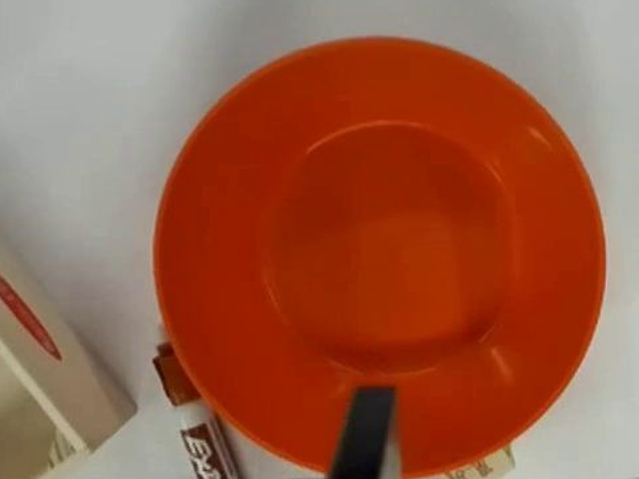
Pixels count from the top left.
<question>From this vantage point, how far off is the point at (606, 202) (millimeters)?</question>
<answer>427</answer>
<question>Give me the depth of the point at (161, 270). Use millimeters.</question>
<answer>391</answer>
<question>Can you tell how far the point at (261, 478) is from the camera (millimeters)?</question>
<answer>467</answer>
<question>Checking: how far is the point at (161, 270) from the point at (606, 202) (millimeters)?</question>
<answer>194</answer>
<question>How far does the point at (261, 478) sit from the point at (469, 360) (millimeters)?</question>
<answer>117</answer>
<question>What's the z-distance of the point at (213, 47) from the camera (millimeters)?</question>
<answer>445</answer>
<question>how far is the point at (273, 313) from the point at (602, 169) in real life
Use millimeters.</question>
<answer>161</answer>
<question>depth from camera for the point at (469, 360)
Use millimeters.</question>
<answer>431</answer>
